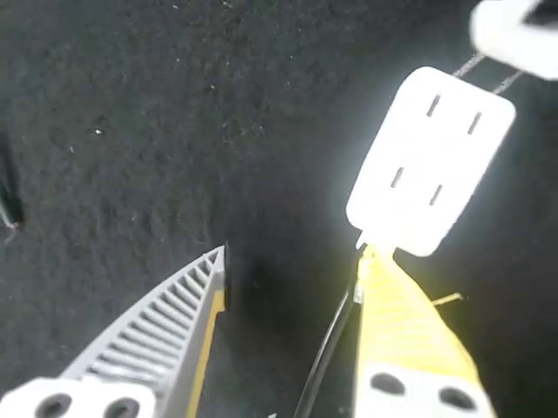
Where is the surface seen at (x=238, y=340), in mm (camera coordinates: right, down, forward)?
(-10, 46, 133)

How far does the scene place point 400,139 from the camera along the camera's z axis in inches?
5.09

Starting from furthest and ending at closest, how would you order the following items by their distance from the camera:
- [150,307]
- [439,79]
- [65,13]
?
[65,13], [439,79], [150,307]

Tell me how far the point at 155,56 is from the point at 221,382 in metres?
0.118

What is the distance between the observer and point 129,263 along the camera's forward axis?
0.137 meters

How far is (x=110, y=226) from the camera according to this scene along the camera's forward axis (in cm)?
13.9

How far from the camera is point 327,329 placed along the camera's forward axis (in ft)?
0.434

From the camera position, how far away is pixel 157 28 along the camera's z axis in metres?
0.150

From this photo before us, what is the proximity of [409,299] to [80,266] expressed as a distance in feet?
0.352

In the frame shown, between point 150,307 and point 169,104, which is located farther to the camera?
point 169,104

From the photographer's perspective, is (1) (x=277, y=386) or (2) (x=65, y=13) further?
(2) (x=65, y=13)

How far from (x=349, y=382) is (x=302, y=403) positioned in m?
0.016

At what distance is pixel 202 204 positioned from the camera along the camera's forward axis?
13.9 cm

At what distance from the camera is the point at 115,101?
146mm

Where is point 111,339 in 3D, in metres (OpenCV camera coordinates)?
(-0.035, 0.030, 0.087)

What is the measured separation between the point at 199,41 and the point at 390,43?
7.1 centimetres

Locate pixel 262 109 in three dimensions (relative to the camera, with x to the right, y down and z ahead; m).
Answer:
(-0.002, -0.034, 0.144)

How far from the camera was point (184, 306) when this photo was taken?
0.327ft

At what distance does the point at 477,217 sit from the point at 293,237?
0.063m

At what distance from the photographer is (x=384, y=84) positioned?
14.3cm

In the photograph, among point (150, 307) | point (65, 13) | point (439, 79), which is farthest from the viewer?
point (65, 13)
